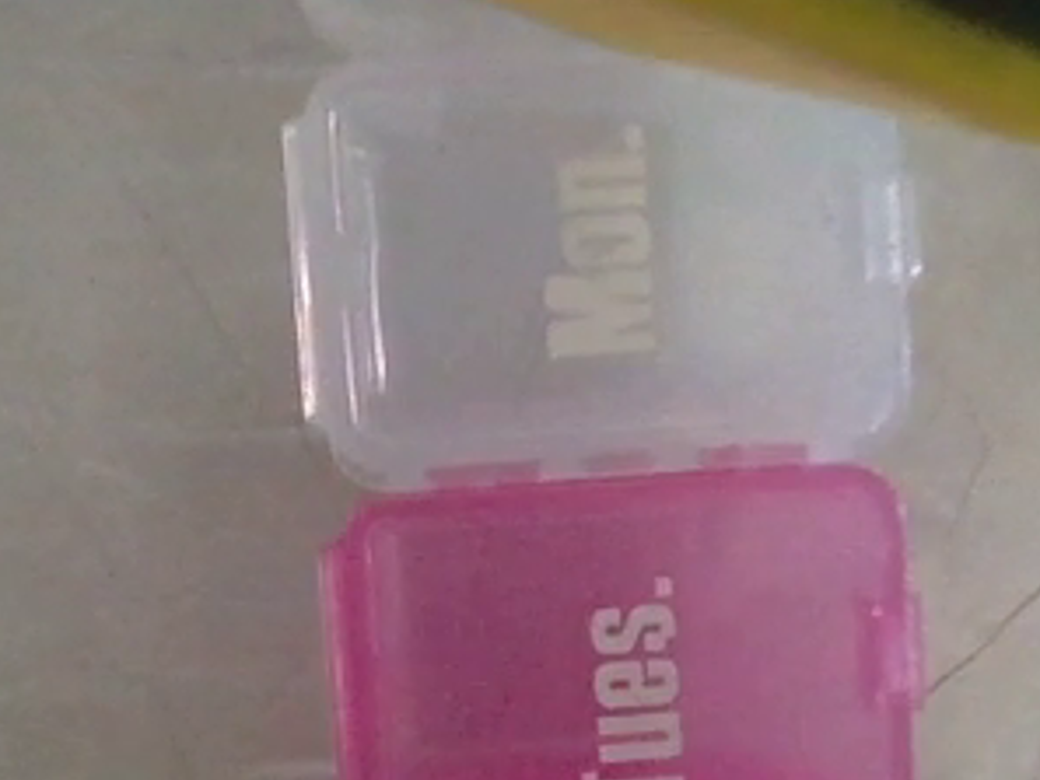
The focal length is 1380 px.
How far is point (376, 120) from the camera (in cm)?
9.0
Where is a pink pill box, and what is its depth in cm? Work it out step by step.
Pixel: (621, 676)
Opposite edges: (338, 705), (918, 664)
Size in pixels = √((918 − 338)² + (705 − 664)²) = 581 px
Physical size ≈ 4.0 cm
Distance = focal length × physical size ÷ size in pixels = 1380 × 4.0 ÷ 581 = 9.5 cm
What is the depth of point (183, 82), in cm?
11.1
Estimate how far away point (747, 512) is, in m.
0.092
